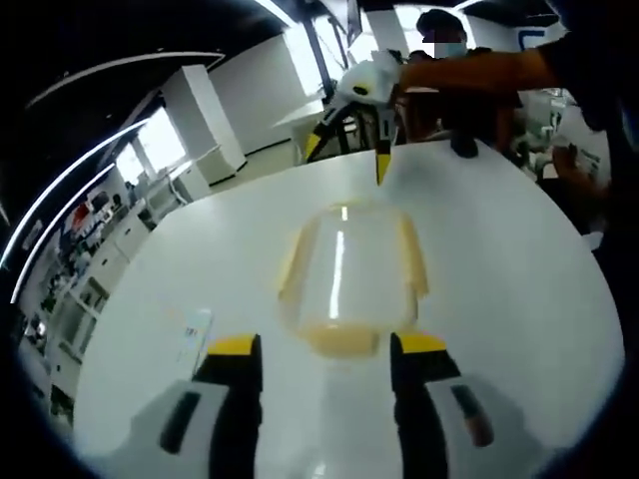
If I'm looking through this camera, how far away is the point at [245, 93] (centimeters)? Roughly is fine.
354 cm
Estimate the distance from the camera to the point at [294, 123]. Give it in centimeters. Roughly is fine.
181 cm
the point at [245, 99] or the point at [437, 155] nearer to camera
The point at [437, 155]
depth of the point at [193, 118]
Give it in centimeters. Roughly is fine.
306 cm
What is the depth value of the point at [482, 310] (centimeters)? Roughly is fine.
15 cm
